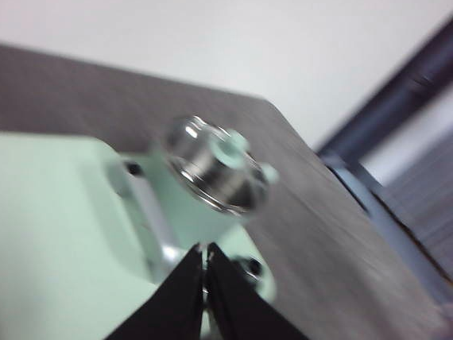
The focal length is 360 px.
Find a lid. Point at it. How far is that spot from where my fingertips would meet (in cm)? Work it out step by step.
Where the fingertips would meet: at (207, 255), depth ≈ 12.3 cm
Lid: at (208, 156), depth ≈ 44.7 cm
Ahead = object depth - fingertip depth = 44.7 - 12.3 = 32.4 cm
Right of the fingertips ≈ 0.4 cm
Down from the fingertips ≈ -4.4 cm
Distance = √(ahead² + right² + down²) = √(32.4² + 0.4² + (-4.4)²) = 32.7 cm
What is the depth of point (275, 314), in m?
0.079
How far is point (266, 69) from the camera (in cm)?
102.8
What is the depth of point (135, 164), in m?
0.390
